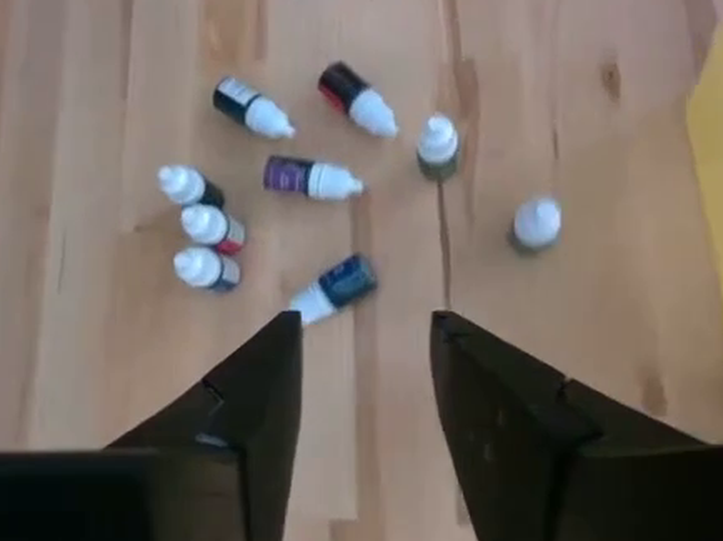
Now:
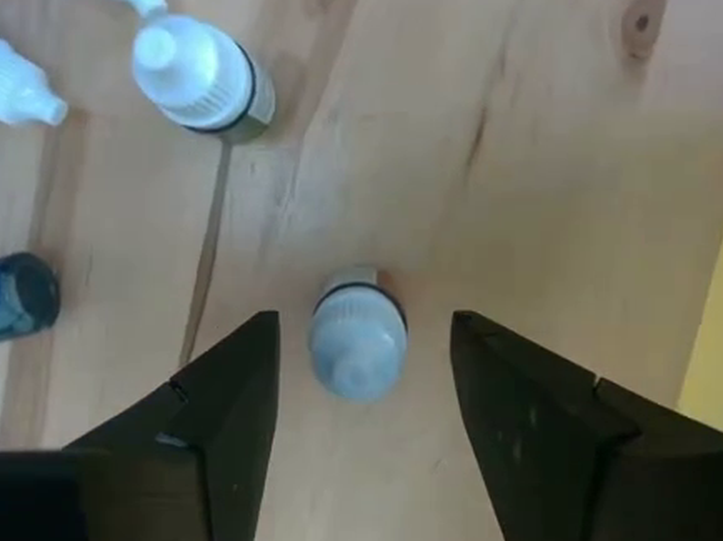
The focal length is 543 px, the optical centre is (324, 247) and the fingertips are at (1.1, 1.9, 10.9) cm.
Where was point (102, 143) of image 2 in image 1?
[378, 201]
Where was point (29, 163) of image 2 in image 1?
[345, 220]
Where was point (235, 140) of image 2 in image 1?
[444, 178]
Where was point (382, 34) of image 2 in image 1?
[496, 116]
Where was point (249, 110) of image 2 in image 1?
[455, 157]
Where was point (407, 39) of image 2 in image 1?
[508, 114]
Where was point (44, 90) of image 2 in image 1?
[356, 180]
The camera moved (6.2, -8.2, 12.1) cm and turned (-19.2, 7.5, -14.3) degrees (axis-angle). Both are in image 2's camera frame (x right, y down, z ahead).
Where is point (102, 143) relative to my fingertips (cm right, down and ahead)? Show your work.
Match in image 1: (378, 201)
Lens distortion: small
Without the rotation = (378, 201) rotated by (19.2, -7.5, 14.3) degrees = (343, 15)
Shift in x = 343 - 102 = 241 px
Pixels from centre = 343 - 324 = 19 px
Depth = (focal length · move right - pixels from centre · move ahead) / shift = (543 · 6.2 - 19 · 12.1) / 241 = (3366.6 - 229.9) / 241 = 3136.7 / 241 = 13.0 cm
Right of the camera = (x - centre x) · depth / focal length = (102 - 324) · 13.0 / 543 = -5.3 cm
Down from the camera = (y - centre y) · depth / focal length = (143 - 247) · 13.0 / 543 = -2.5 cm
Offset = (right, down, depth) - fingertips = (-5.3, -2.5, 13.0) - (1.1, 1.9, 10.9) = (-6.4, -4.4, 2.1) cm
Between the fingers? no
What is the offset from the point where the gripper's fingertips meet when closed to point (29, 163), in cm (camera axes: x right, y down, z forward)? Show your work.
Match in image 1: (345, 220)
Lens distortion: small
Without the rotation = (345, 220) rotated by (19.2, -7.5, 14.3) degrees = (303, 26)
Shift in x = 303 - 29 = 274 px
Pixels from centre = 303 - 324 = -21 px
Depth = (focal length · move right - pixels from centre · move ahead) / shift = (543 · 6.2 - (-21) · 12.1) / 274 = (3366.6 - (-254.1)) / 274 = 3620.7 / 274 = 13.2 cm
Right of the camera = (x - centre x) · depth / focal length = (29 - 324) · 13.2 / 543 = -7.2 cm
Down from the camera = (y - centre y) · depth / focal length = (163 - 247) · 13.2 / 543 = -2.0 cm
Offset = (right, down, depth) - fingertips = (-7.2, -2.0, 13.2) - (1.1, 1.9, 10.9) = (-8.3, -3.9, 2.3) cm
Between the fingers? no
